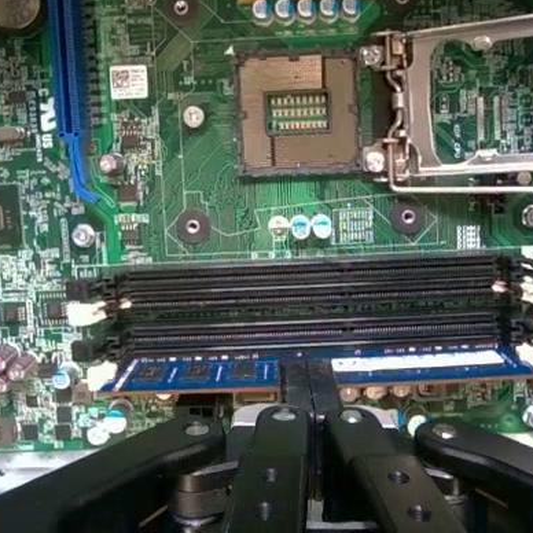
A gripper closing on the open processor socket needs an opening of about 4.0 centimetres.
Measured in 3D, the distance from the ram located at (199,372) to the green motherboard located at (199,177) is 6.6 centimetres.
